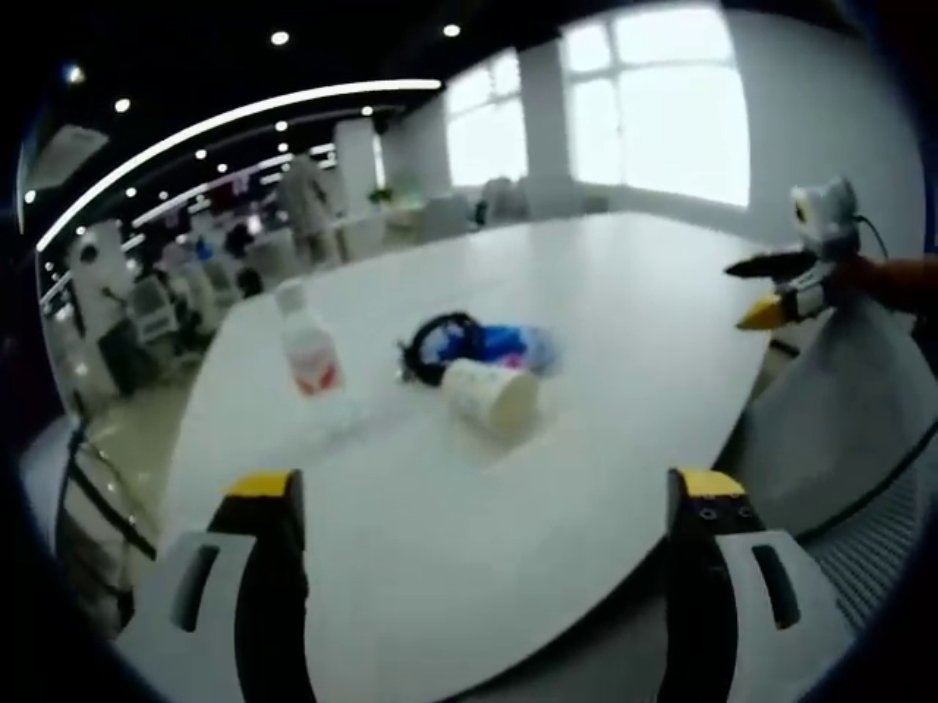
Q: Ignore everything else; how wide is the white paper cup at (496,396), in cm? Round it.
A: 6
